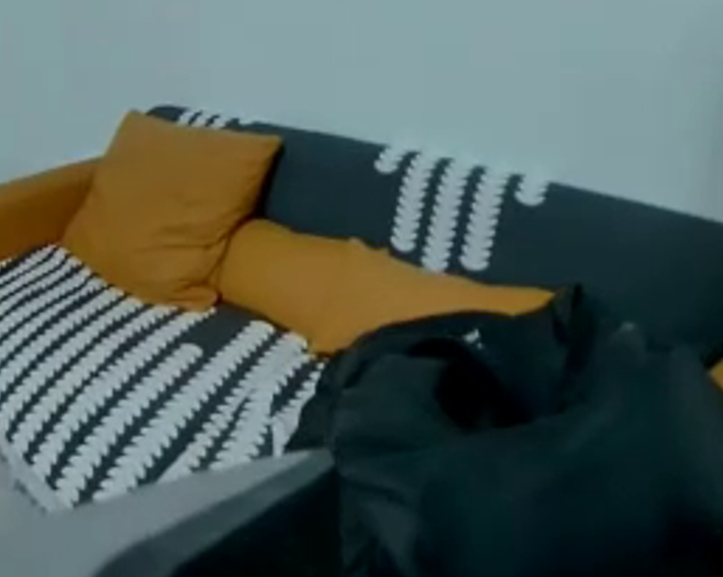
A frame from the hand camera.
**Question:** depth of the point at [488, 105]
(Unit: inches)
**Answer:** about 25.3 in

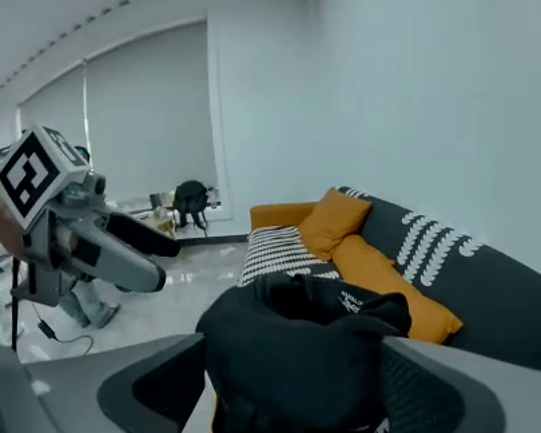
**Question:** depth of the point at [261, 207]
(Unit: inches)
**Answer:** about 56.5 in

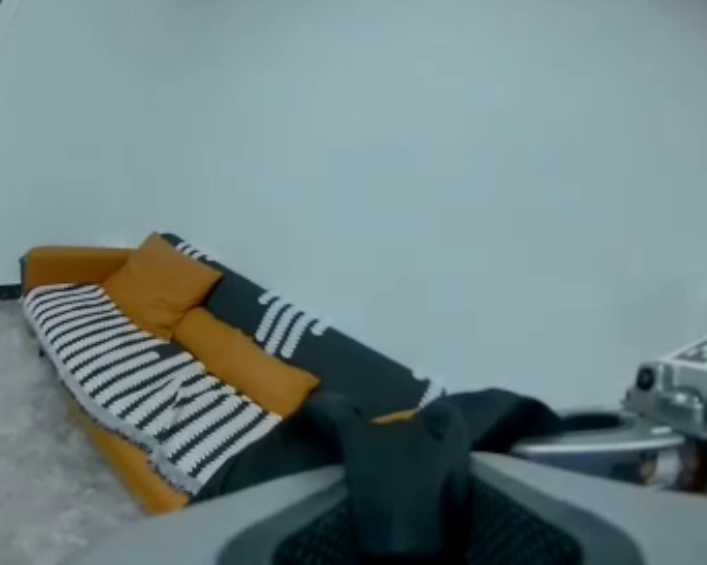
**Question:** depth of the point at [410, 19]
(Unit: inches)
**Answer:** about 39.8 in

